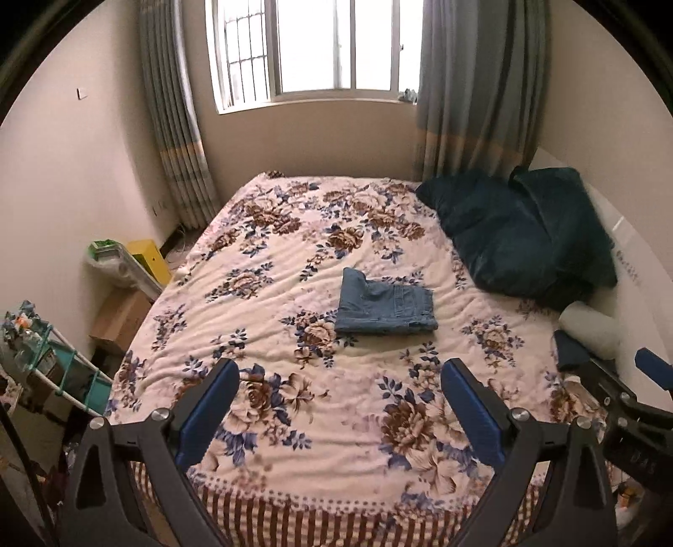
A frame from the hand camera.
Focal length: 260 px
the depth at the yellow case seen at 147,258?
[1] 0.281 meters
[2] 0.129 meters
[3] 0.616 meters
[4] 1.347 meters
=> 4
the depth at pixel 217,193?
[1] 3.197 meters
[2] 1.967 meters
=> 2
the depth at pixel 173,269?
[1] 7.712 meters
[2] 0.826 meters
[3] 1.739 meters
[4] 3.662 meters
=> 3
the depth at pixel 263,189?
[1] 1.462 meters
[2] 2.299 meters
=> 1
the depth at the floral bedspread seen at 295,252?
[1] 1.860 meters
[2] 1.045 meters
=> 2
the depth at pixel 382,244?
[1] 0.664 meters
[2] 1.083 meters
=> 2
